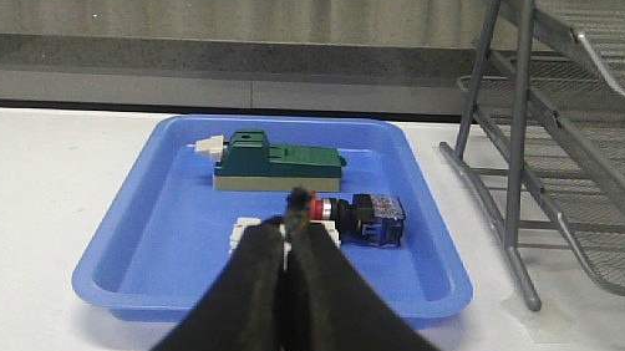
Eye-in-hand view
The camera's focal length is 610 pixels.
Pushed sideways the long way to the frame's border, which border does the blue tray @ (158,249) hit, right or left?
Right
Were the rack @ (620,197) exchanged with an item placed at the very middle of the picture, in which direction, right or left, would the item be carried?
Right
